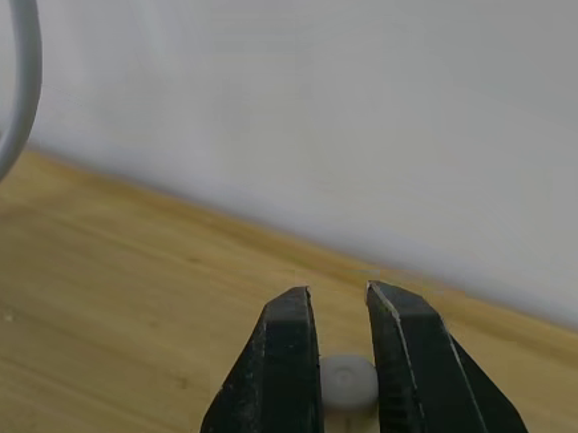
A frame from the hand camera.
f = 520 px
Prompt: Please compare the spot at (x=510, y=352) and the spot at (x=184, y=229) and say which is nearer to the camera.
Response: spot at (x=510, y=352)

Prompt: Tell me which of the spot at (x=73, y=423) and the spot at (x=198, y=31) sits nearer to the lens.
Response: spot at (x=73, y=423)

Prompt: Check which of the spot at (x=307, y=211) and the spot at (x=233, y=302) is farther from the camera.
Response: spot at (x=307, y=211)

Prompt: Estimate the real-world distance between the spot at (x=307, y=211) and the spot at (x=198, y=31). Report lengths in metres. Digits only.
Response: 0.073

